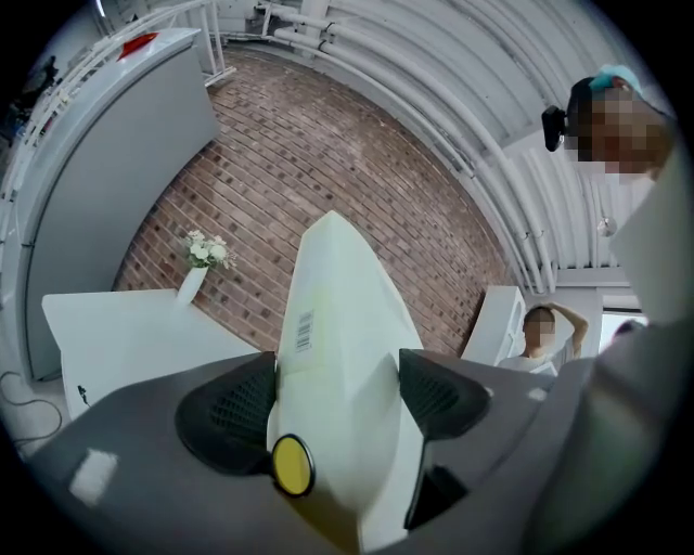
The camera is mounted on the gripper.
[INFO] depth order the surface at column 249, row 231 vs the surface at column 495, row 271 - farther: surface at column 495, row 271
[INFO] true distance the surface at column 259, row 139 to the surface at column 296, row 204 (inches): 18.7
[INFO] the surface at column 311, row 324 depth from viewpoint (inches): 3.5
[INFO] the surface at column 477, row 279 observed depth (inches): 45.4
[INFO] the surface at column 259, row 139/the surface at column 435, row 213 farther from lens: surface at column 435, row 213
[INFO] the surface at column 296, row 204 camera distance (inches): 29.6
